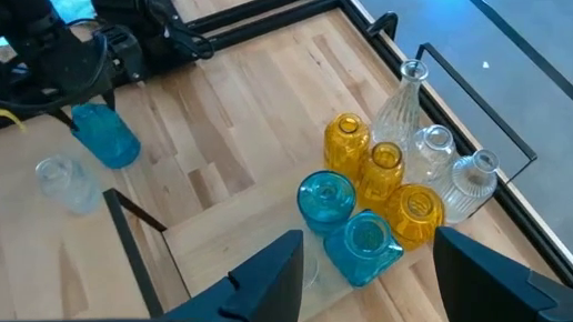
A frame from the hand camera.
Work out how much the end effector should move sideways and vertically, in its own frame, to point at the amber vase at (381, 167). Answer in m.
Right 0.042 m, down 0.074 m.

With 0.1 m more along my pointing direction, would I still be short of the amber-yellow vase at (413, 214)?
Yep.

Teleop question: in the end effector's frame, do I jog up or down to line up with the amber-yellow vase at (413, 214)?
Down.

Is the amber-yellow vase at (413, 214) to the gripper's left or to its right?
Right.

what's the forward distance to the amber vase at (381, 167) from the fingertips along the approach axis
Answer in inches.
About 11.8 in.

